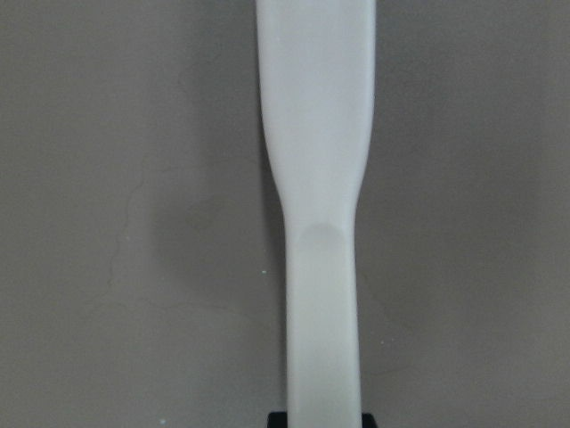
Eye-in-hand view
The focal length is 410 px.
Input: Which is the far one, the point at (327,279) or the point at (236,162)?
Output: point at (236,162)
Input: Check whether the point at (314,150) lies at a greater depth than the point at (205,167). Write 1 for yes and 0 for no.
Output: 0
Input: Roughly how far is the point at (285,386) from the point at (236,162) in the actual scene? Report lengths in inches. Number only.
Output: 4.8
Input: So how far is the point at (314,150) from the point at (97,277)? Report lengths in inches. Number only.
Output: 5.6
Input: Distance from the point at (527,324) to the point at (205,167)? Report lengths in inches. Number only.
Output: 7.2
